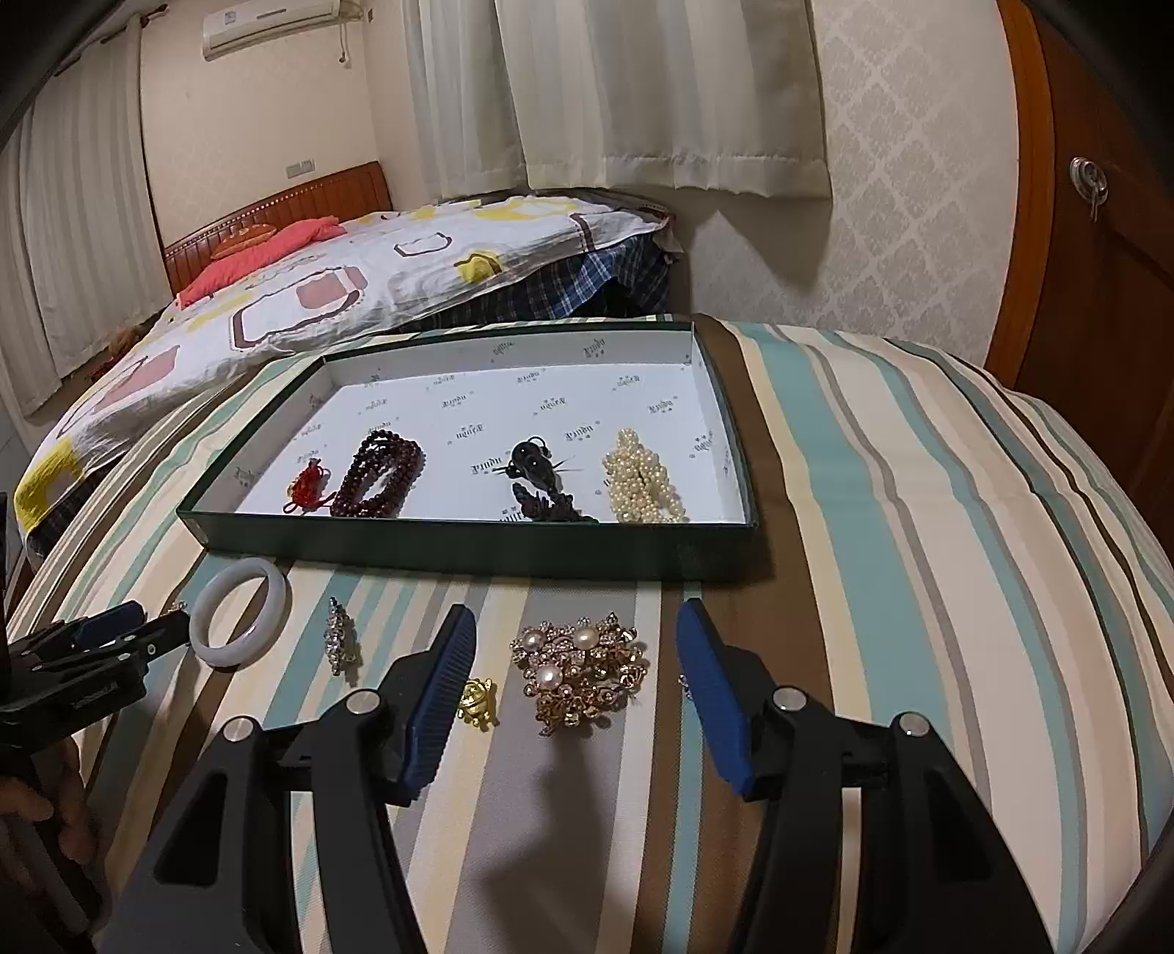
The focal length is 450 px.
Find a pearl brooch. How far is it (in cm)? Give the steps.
Location: (642, 494)
Opposite edges: (610, 496), (666, 469)
Size in pixels = sqrt((666 - 610)^2 + (496 - 469)^2) = 62 px
Actual size: about 3.0 cm
Depth = focal length * actual size / size in pixels = 450 * 3.0 / 62 = 21.8 cm
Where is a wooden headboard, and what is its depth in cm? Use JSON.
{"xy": [348, 194], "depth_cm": 192.8}
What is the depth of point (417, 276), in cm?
69.0
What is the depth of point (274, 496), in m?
0.26
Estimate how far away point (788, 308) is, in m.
0.77
